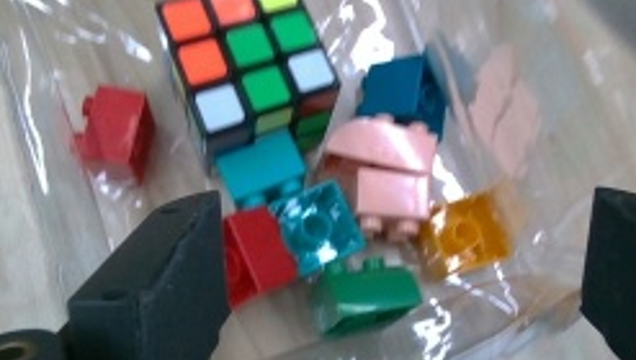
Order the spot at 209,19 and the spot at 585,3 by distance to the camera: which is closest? spot at 209,19
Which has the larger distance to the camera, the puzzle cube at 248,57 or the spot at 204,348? puzzle cube at 248,57
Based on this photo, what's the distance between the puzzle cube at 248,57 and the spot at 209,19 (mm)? 21
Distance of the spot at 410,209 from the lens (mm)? 231
